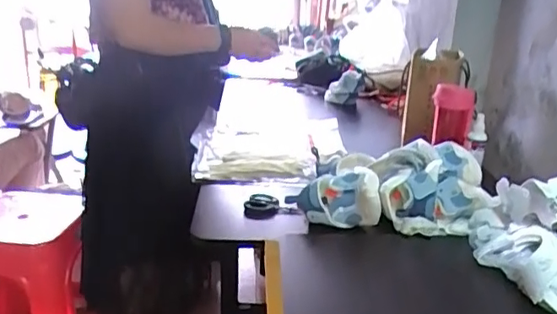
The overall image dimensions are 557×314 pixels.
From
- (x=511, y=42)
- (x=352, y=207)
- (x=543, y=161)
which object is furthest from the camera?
(x=511, y=42)

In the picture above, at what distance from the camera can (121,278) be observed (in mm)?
1473

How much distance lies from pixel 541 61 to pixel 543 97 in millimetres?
104

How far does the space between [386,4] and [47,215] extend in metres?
1.48

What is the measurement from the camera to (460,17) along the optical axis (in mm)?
1445

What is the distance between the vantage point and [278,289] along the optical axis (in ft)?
2.80

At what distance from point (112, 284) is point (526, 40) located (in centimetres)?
123.4

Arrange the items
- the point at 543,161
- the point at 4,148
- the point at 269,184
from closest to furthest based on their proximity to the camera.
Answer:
the point at 269,184
the point at 543,161
the point at 4,148

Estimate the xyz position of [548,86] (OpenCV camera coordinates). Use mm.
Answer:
(567, -148, 1153)

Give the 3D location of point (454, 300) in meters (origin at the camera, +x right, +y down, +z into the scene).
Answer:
(0.252, 0.206, 0.787)

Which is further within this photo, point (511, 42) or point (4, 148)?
point (4, 148)

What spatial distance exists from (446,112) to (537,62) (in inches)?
12.62

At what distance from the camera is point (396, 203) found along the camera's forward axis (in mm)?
921

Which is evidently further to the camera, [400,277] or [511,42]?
[511,42]

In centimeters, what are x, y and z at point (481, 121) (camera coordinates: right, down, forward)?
(40.7, -7.2, 110.3)

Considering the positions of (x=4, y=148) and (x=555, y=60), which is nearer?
(x=555, y=60)

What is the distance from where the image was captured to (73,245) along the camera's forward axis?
139.7 cm

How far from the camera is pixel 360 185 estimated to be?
0.88 meters

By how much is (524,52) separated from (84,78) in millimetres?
1026

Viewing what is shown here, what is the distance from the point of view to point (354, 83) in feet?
5.45

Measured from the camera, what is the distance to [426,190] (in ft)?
2.91

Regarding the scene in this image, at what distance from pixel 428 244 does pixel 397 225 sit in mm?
71

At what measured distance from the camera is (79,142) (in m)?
2.65
